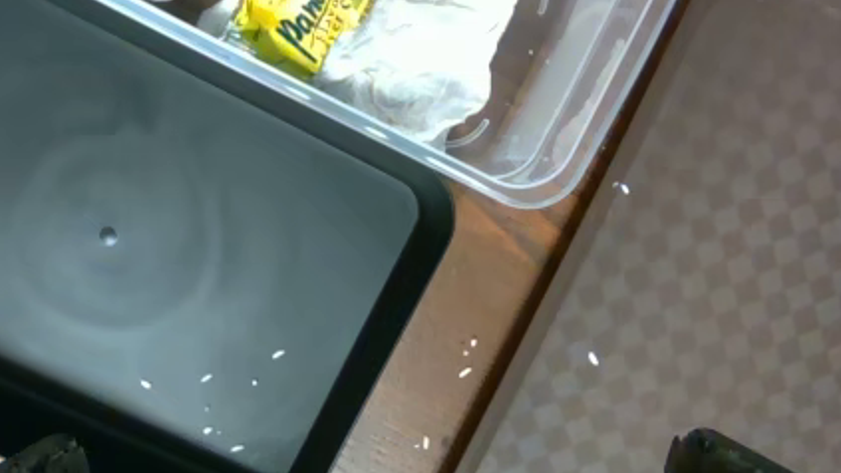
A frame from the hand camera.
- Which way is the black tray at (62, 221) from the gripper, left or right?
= left
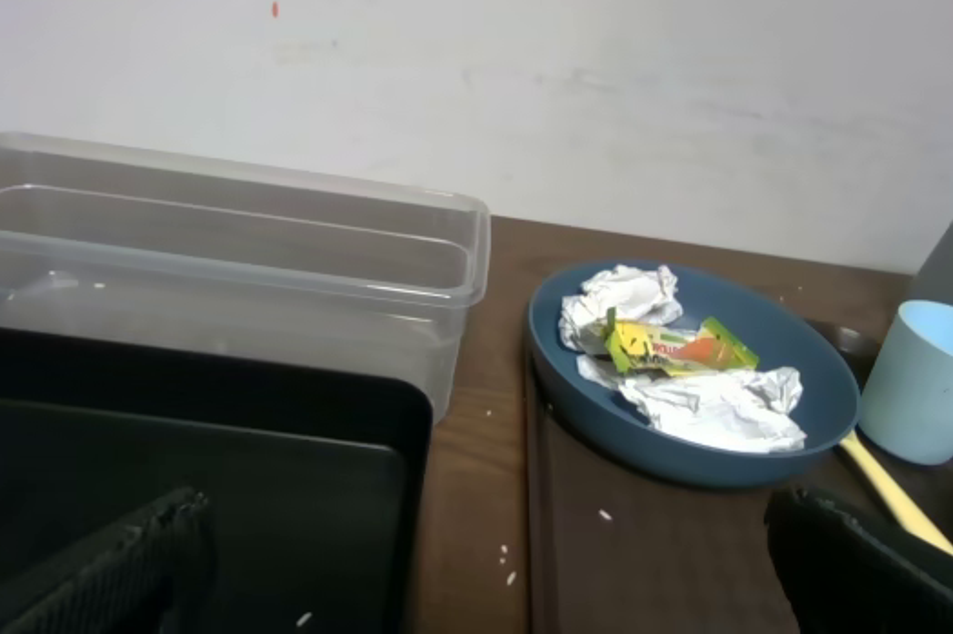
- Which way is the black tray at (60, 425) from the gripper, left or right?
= left
